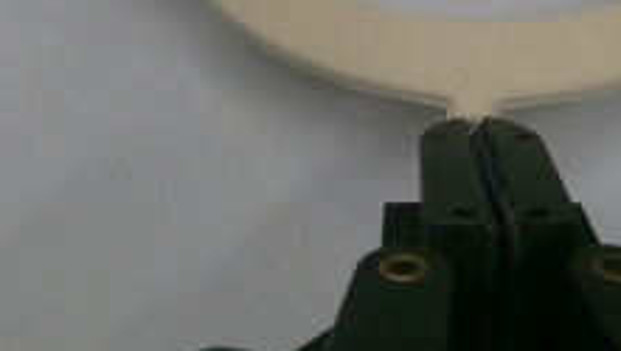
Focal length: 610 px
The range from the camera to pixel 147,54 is 14.3 centimeters.
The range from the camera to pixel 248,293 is 12.1 centimeters.
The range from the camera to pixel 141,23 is 14.6 centimeters.
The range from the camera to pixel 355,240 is 12.1 centimeters.
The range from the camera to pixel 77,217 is 13.2 centimeters.
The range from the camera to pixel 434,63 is 10.2 centimeters.
